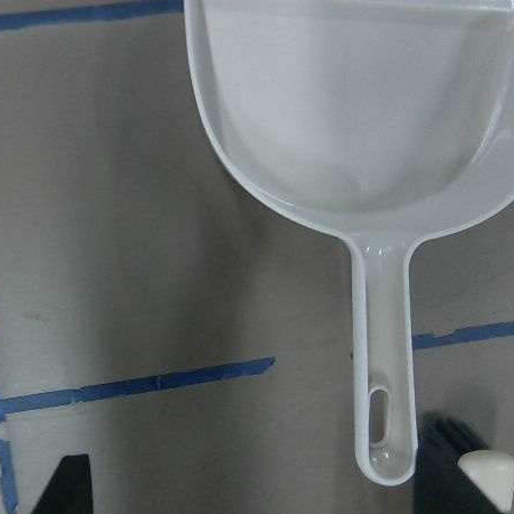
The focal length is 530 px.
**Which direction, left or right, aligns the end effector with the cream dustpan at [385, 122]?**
right

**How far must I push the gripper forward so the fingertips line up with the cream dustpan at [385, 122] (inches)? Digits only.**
8

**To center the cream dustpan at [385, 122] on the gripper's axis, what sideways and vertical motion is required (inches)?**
right: 4, up: 5

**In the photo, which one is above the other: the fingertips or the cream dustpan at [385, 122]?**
the cream dustpan at [385, 122]

